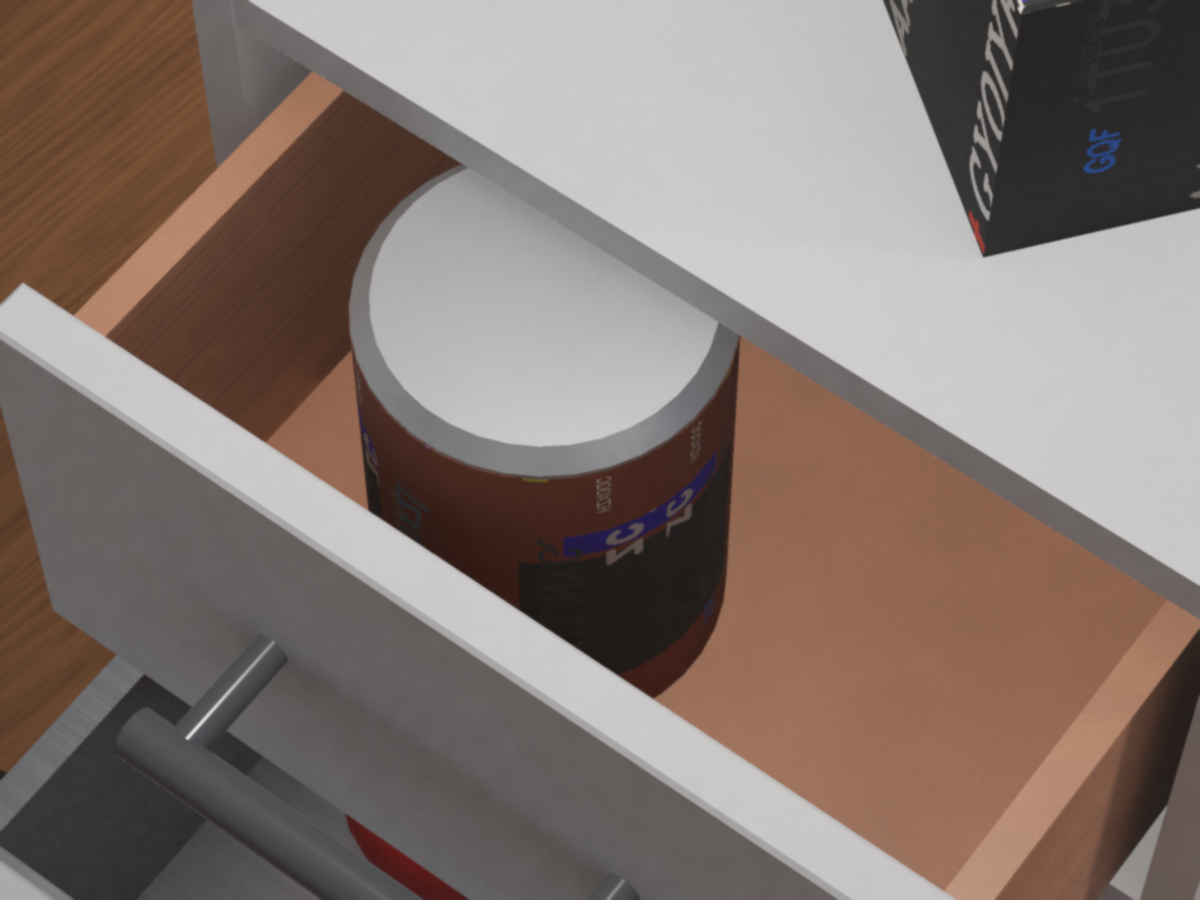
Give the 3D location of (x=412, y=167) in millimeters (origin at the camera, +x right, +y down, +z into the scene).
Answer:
(-40, -60, 811)

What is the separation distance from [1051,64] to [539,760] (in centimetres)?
15.6

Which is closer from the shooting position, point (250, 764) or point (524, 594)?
point (524, 594)

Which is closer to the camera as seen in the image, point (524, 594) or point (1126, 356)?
point (1126, 356)

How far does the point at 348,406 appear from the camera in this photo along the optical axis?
32.61 inches

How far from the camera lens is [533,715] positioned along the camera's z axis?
0.68 m

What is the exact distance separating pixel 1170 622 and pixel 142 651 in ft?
0.72

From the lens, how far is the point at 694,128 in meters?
0.71

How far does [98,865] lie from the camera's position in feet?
2.87

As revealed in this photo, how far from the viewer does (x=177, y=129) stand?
1351 mm

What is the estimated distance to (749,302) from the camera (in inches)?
27.35

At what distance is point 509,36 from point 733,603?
0.14 metres

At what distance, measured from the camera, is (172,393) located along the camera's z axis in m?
0.70

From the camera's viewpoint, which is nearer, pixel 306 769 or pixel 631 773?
pixel 631 773

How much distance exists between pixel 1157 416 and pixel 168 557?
19.3cm

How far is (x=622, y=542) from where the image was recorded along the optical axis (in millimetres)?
723

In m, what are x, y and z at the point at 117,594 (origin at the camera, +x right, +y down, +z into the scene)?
(-0.098, 0.029, 0.770)

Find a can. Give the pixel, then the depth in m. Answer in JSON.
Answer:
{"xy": [547, 423], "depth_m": 0.697}
